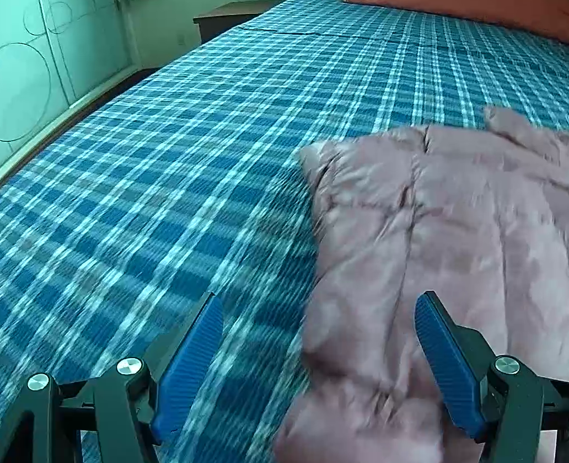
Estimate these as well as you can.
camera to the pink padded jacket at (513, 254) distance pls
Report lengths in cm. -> 15.3
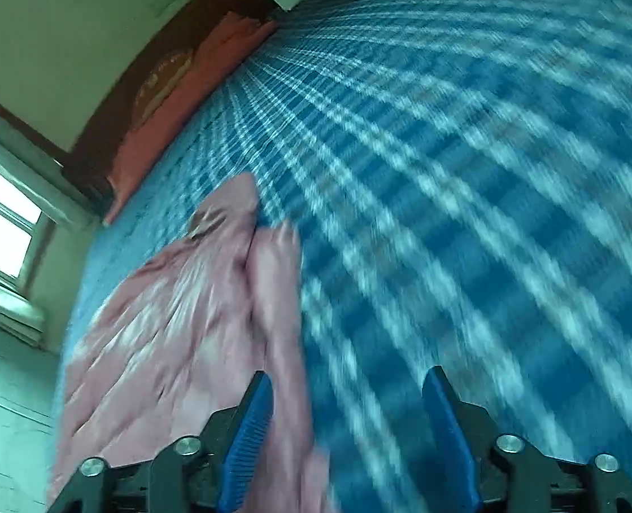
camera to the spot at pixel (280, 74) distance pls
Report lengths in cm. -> 59.8
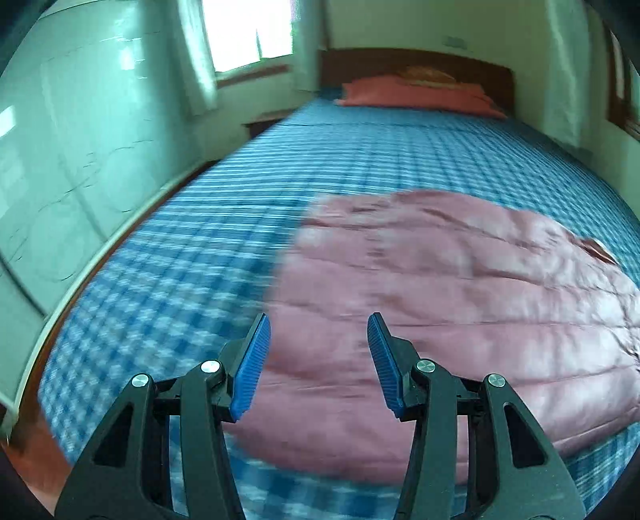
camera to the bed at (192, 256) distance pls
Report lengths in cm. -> 31.8
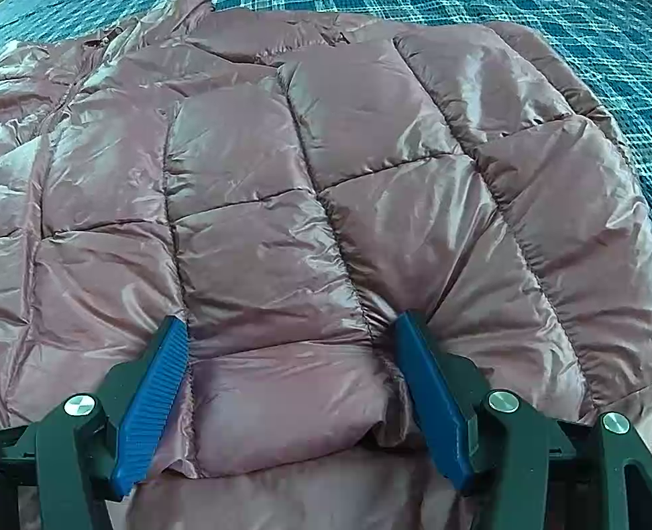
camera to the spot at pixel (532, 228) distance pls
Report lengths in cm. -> 11.7
